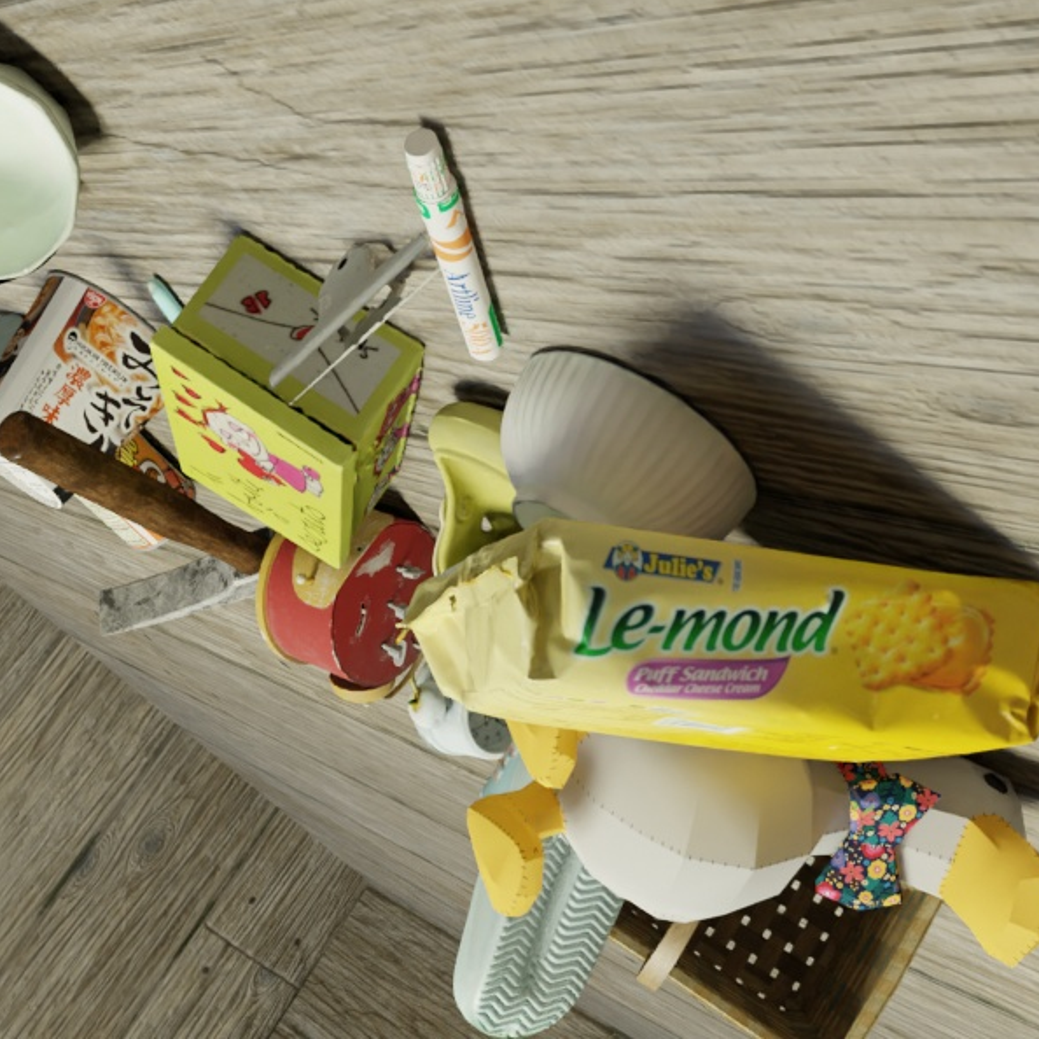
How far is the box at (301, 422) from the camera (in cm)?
89.0
